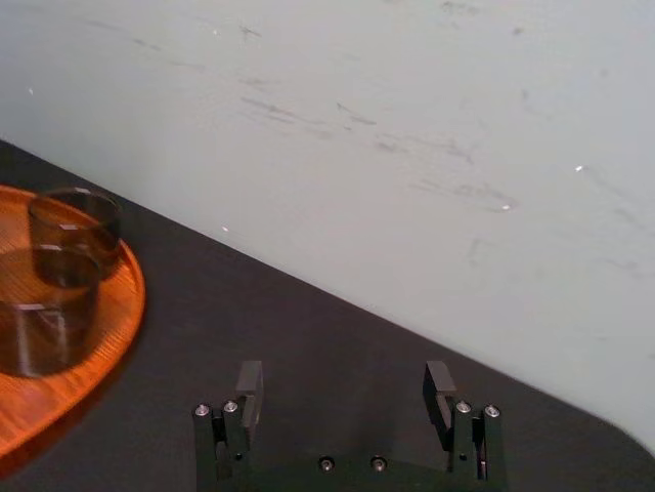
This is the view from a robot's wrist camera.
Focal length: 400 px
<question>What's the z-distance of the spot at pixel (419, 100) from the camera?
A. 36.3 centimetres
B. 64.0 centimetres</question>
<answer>A</answer>
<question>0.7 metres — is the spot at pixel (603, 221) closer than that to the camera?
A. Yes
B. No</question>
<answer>A</answer>
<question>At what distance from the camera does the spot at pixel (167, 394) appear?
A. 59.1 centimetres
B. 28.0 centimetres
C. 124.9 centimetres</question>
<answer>B</answer>
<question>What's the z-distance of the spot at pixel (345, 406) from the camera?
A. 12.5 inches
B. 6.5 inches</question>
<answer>A</answer>
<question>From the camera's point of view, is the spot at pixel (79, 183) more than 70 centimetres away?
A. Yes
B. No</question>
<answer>B</answer>
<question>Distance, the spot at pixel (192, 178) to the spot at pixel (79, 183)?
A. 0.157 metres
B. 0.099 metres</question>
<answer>A</answer>
